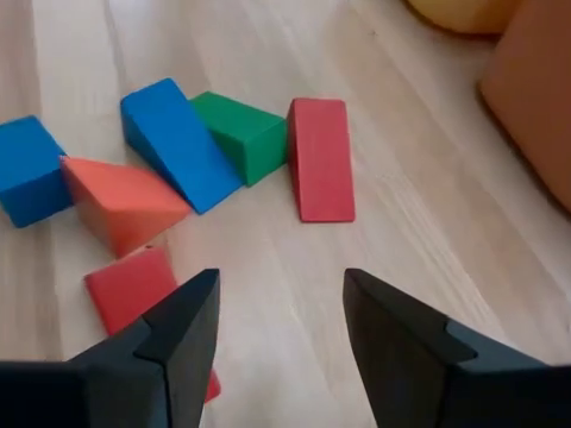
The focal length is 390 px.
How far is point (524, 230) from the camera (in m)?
0.213
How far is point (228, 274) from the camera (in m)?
0.168
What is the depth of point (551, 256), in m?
0.206
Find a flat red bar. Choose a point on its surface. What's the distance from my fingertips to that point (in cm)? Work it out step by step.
Where the fingertips would meet: at (283, 282), depth ~ 10.9 cm
Flat red bar: at (320, 157), depth ~ 19.4 cm
Ahead = object depth - fingertip depth = 19.4 - 10.9 = 8.5 cm
Right of the fingertips ~ 2.7 cm
Down from the fingertips ~ -4.8 cm
Straight-line distance = sqrt(ahead**2 + right**2 + down**2) = sqrt(8.5**2 + 2.7**2 + (-4.8)**2) = 10.1 cm
